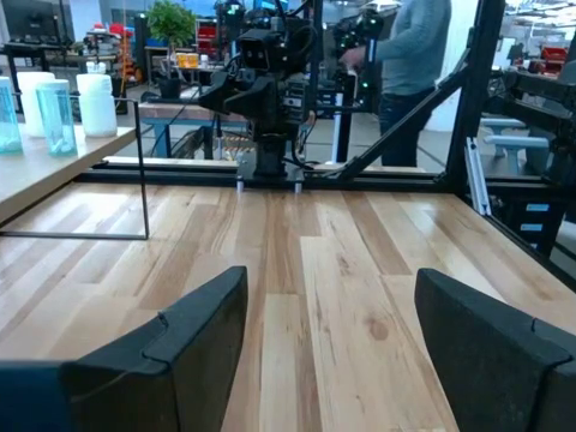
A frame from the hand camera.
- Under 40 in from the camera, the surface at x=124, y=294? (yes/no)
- yes
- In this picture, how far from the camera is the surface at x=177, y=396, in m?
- about 0.059 m
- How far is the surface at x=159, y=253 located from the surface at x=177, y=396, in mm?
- about 455 mm
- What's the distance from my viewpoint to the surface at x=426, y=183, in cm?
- about 74.1 cm
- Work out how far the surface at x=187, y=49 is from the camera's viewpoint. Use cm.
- about 194.4 cm
